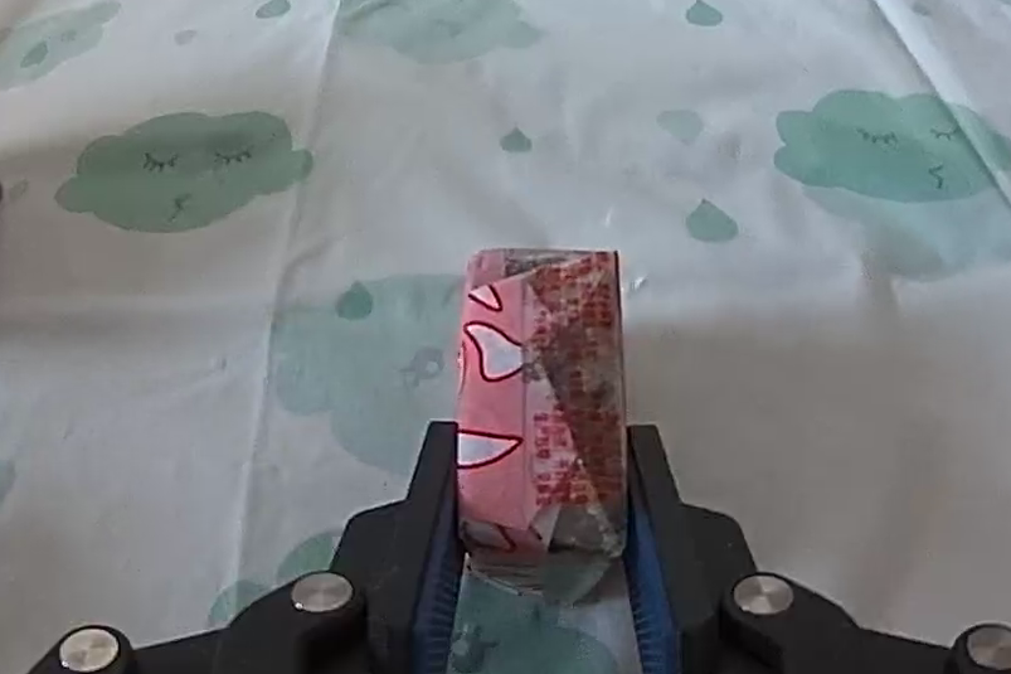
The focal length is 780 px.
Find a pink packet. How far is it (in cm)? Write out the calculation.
Pixel: (542, 316)
Endpoints: (540, 251), (540, 587)
Apparent size = 587 - 251 = 336 px
Real size ≈ 5.0 cm
Distance from the camera = focal length × real size / apparent size = 780 × 5.0 / 336 = 11.6 cm
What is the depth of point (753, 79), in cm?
20.2
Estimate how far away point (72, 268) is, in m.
0.16
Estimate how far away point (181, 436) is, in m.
0.14
